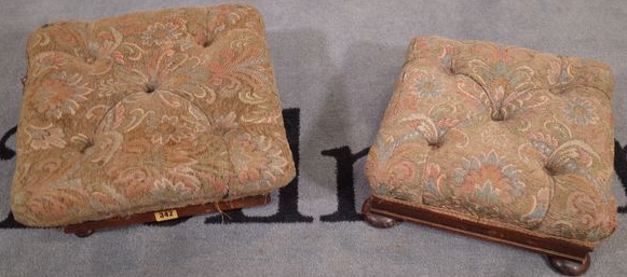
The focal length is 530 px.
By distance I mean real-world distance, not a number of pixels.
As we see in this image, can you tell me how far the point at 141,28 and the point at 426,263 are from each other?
28.4 inches

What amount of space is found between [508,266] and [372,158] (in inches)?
14.6

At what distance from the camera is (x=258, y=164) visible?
0.88 metres

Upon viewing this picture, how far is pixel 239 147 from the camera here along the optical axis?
89 cm

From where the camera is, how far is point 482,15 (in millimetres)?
1422

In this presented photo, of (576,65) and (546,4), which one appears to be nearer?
(576,65)

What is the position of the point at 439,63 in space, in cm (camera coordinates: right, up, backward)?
(24, 14, -102)

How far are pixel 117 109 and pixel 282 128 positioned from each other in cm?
29

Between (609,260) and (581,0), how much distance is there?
0.77m

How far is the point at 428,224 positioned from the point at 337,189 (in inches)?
8.6

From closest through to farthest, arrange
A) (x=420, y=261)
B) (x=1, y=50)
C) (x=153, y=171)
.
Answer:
(x=153, y=171)
(x=420, y=261)
(x=1, y=50)

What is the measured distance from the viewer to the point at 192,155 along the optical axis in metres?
0.87

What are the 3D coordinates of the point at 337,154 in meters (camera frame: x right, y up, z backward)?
(0.05, -0.04, -1.17)

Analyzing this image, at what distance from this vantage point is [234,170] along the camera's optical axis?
88 centimetres

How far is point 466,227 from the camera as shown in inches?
37.8

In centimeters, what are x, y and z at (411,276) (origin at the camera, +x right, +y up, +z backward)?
(19, -27, -102)

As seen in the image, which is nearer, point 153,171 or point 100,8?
point 153,171

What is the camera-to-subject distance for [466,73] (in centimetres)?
98

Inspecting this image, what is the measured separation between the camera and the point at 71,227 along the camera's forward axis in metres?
1.02

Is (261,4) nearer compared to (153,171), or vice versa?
(153,171)

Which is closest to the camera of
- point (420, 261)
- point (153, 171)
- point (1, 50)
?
point (153, 171)

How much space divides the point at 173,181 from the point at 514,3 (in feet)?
3.50

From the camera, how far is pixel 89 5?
58.7 inches
